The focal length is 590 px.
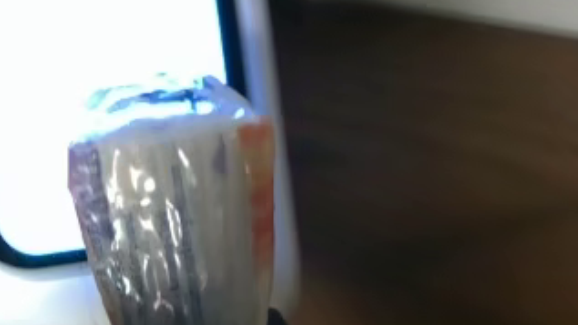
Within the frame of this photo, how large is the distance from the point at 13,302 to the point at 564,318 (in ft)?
0.624

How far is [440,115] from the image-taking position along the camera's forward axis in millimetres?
241

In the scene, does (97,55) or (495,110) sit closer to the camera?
(97,55)

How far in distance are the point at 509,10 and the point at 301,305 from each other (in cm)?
14.2

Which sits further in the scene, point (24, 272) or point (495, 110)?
point (495, 110)

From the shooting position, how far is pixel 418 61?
245 millimetres

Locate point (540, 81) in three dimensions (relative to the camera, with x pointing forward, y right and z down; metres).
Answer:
(0.254, 0.098, -0.033)

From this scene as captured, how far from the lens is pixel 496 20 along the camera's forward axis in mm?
255

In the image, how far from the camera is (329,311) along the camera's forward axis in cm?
21.3

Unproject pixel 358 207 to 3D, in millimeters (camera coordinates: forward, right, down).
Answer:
(225, 24, 16)

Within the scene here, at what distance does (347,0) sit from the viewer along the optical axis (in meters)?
0.247

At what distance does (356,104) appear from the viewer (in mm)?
235

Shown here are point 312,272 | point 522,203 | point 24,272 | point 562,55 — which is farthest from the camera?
point 562,55

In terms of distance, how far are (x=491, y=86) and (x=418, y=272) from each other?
0.081 m

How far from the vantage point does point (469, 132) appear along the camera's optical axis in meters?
0.242

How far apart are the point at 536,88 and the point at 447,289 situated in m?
0.090

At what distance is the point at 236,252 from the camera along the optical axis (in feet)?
0.238

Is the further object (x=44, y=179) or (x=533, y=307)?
(x=533, y=307)

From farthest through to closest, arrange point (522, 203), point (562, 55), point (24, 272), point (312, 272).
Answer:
point (562, 55) > point (522, 203) > point (312, 272) > point (24, 272)

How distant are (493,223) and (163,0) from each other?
155 millimetres

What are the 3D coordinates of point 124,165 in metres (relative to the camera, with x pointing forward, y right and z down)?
(0.067, -0.019, 0.000)

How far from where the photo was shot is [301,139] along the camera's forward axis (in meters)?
0.227

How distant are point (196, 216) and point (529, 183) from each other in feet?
0.652
